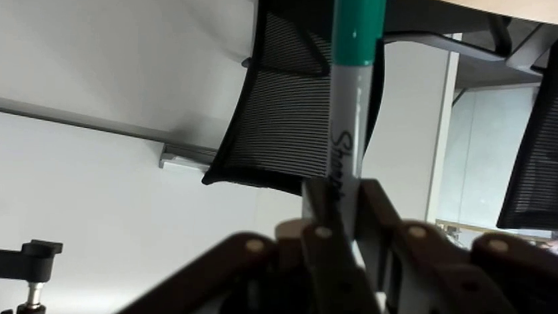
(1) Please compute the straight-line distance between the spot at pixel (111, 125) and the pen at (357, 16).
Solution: 106.1 centimetres
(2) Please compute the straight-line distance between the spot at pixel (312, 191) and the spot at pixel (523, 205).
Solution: 101.5 centimetres
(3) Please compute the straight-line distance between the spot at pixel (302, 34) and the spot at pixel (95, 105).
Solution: 50.9 centimetres
